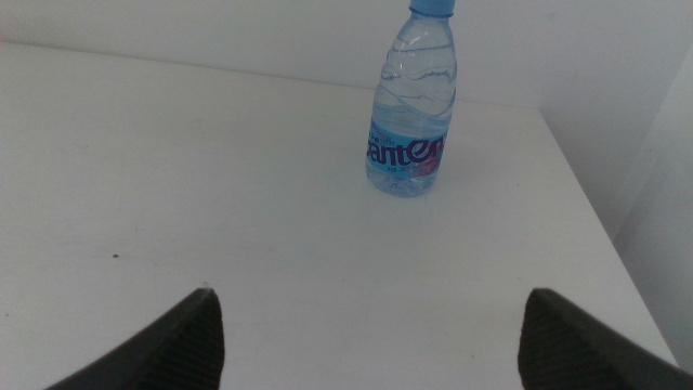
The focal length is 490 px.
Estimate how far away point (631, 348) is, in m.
0.087
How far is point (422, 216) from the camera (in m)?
0.410
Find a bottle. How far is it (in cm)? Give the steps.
Pixel: (415, 91)
Edge pixels: (377, 87), (452, 103)
Size in pixels = sqrt((452 - 377)**2 + (103 - 87)**2) = 77 px
Physical size ~ 6.3 cm
Depth = focal length * physical size / size in pixels = 490 * 6.3 / 77 = 40.1 cm
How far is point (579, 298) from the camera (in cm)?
34.7
